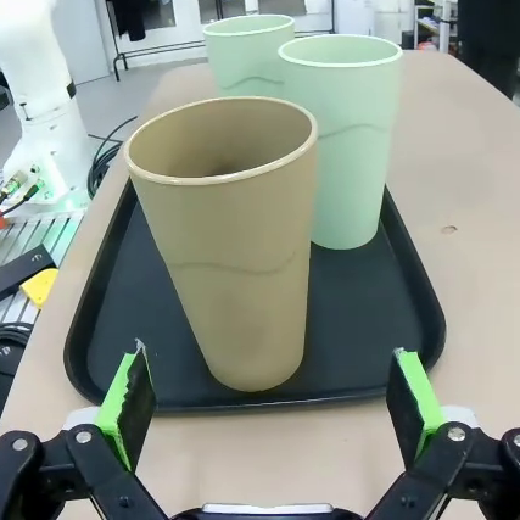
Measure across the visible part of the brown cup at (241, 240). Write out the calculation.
Actual size ≈ 6.9 cm
Edges: (168, 268), (312, 215)
Apparent size = √((312 − 168)² + (268 − 215)²) = 153 px
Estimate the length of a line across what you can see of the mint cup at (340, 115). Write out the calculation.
Actual size ≈ 17.1 cm
Edges: (340, 35), (340, 249)
Apparent size = 249 − 35 = 214 px
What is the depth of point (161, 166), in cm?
21.7
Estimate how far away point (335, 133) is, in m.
0.286
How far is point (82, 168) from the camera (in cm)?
72.9
